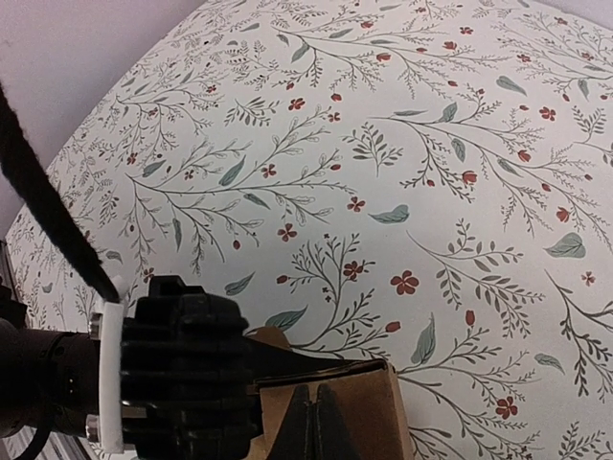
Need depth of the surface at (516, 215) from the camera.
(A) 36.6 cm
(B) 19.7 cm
B
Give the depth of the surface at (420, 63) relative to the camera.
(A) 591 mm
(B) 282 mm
B
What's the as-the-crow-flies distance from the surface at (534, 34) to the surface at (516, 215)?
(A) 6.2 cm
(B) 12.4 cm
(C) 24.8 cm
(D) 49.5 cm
C
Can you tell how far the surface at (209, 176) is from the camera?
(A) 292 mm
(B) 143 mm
A
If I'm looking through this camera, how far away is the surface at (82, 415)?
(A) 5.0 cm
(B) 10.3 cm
B
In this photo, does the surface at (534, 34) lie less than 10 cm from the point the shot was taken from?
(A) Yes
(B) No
B
